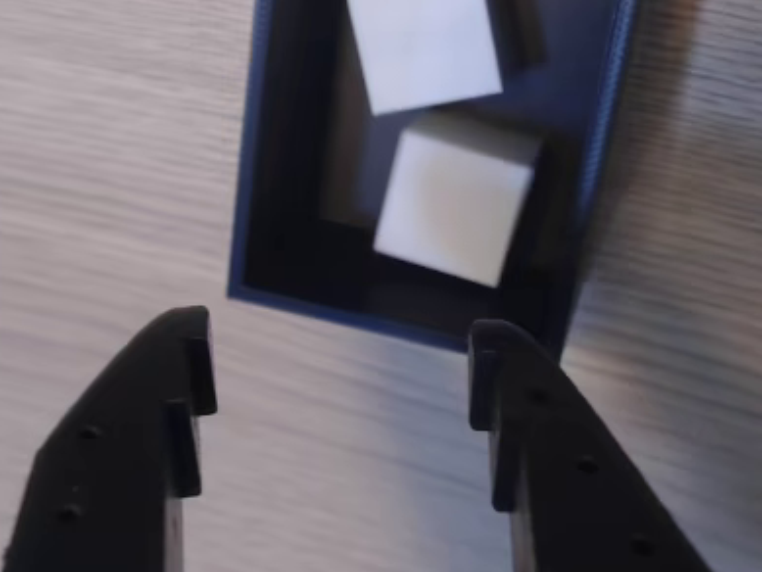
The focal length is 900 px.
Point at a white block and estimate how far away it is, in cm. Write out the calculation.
Position in the image: (463, 173)
Edges: (432, 267), (477, 122)
Size in pixels = √((477 − 432)² + (267 − 122)²) = 152 px
Actual size ≈ 2.9 cm
Distance from the camera = focal length × actual size ÷ size in pixels = 900 × 2.9 ÷ 152 = 17.2 cm
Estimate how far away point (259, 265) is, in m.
0.174
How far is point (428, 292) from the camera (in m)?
0.173
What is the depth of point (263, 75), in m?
0.154
